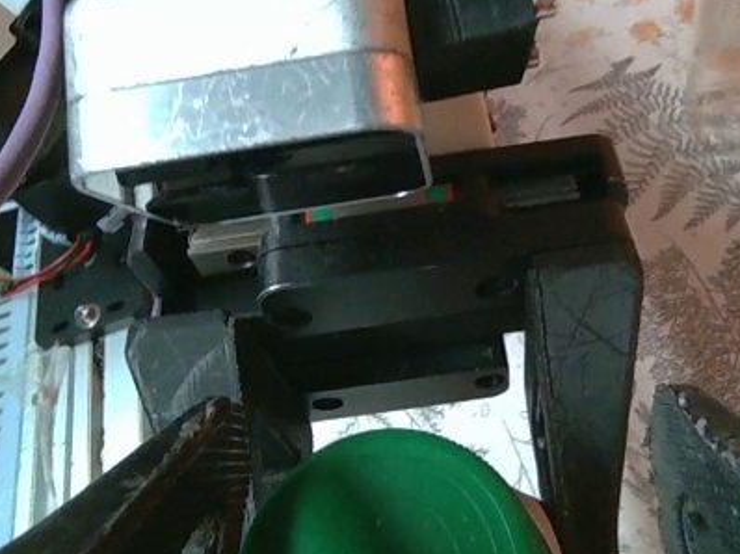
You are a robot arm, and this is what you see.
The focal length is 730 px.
To center the green cap at (396, 527) on the gripper's axis, what sideways and vertical motion is required? Use cm.
0.6 cm to the left, 0.2 cm down
Camera distance of the green cap at (396, 527)?
Options: 8.5 cm | 4.1 cm | 12.2 cm | 5.9 cm
8.5 cm
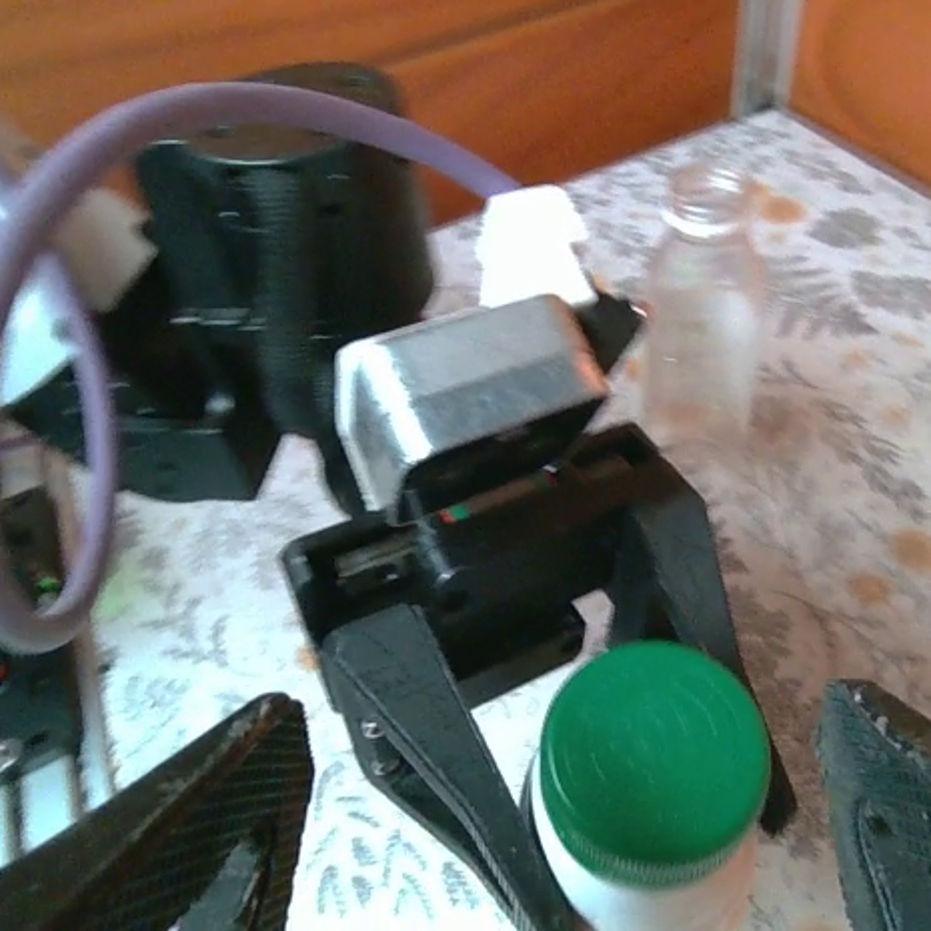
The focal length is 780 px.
To center the green cap at (655, 739) on the gripper's axis, what sideways and vertical motion is required?
Options: 1.6 cm to the right, 3.0 cm up | 1.6 cm to the right, 3.0 cm down
1.6 cm to the right, 3.0 cm down
Camera distance of the green cap at (655, 739)?
Options: 8.2 cm | 34.4 cm | 13.2 cm | 21.3 cm
13.2 cm
